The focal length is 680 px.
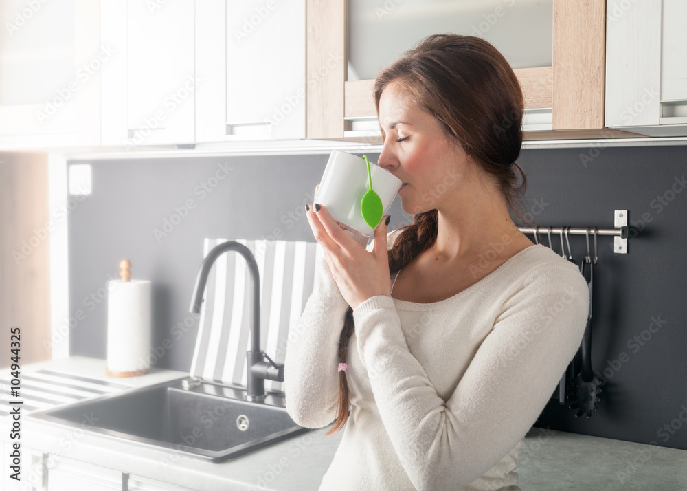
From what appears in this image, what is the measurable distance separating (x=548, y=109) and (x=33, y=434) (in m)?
1.40

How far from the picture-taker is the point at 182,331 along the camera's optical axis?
230 cm

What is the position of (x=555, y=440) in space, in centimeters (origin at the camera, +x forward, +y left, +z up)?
(160, -50, -46)

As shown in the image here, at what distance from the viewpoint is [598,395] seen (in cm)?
158

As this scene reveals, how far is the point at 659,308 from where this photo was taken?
1.53 m

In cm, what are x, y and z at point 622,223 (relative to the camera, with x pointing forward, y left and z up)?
(155, -64, 5)

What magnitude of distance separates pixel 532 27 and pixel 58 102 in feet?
4.62

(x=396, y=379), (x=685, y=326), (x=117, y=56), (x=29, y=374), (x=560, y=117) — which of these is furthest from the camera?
(x=29, y=374)

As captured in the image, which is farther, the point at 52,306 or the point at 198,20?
the point at 52,306

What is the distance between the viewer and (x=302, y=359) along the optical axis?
108cm

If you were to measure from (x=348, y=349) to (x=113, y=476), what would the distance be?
80 centimetres

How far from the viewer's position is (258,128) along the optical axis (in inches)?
64.2

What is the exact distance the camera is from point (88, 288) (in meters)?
2.55

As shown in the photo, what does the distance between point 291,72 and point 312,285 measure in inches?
27.2

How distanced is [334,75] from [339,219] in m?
0.55

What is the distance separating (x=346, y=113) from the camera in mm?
1482

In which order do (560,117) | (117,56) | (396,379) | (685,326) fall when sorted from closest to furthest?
(396,379)
(560,117)
(685,326)
(117,56)

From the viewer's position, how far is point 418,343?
100 centimetres

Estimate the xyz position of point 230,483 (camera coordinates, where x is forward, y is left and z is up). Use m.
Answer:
(1.32, 0.22, -0.47)

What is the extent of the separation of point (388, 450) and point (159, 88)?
118cm

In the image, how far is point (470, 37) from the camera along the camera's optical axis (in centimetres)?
105

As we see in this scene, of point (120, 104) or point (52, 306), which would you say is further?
point (52, 306)

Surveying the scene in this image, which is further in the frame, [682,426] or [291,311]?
[291,311]
